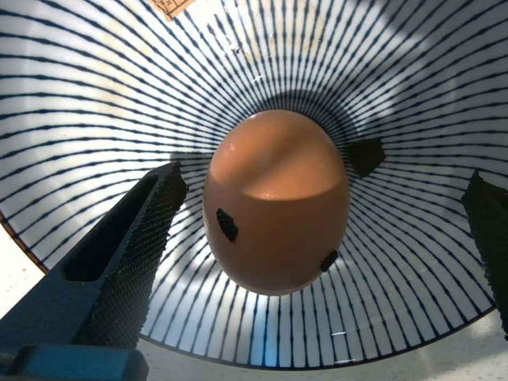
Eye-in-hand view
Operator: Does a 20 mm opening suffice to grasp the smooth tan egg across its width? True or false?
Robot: False
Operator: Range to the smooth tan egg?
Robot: 95 mm
